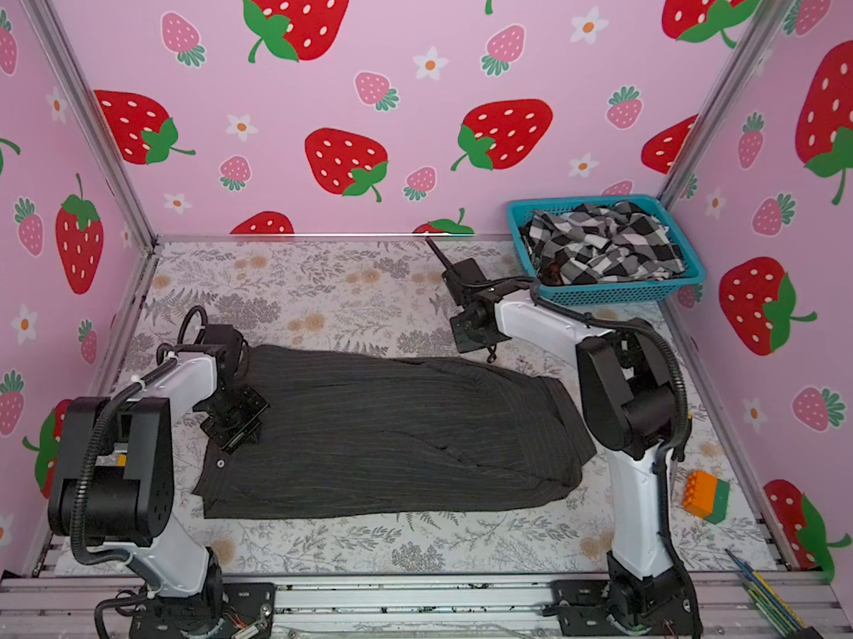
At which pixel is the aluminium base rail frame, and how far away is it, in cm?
(520, 630), 74.4 cm
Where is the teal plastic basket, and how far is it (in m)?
(570, 246), 1.077 m
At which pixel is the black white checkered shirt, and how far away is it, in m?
(570, 246), 1.077 m
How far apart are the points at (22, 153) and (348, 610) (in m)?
0.86
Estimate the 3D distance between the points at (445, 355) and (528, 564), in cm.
38.5
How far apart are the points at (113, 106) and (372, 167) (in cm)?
52.2
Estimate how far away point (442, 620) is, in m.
0.75
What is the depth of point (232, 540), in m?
0.82
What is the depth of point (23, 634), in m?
0.74
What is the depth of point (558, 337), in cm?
63.7
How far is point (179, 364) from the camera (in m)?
0.65
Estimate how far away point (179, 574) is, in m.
0.60
